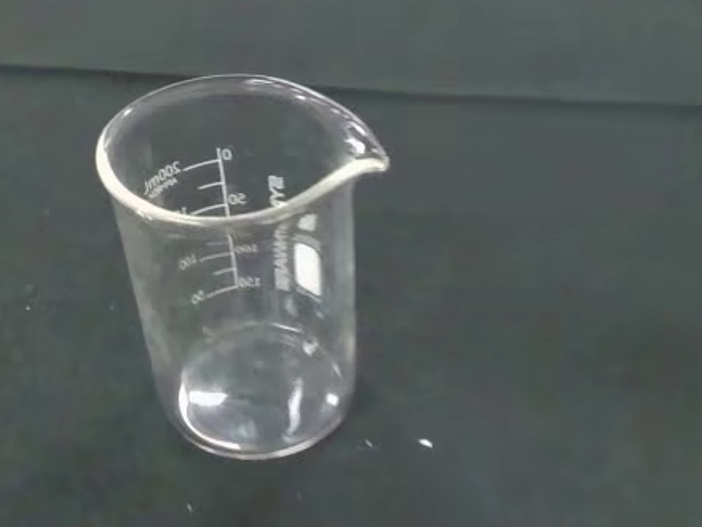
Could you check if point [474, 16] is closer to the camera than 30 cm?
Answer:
No
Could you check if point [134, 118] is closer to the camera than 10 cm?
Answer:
No
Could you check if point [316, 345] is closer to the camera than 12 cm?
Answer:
No
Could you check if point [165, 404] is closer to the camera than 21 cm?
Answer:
No
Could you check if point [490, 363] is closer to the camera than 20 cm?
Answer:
No
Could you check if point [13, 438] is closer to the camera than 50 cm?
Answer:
Yes
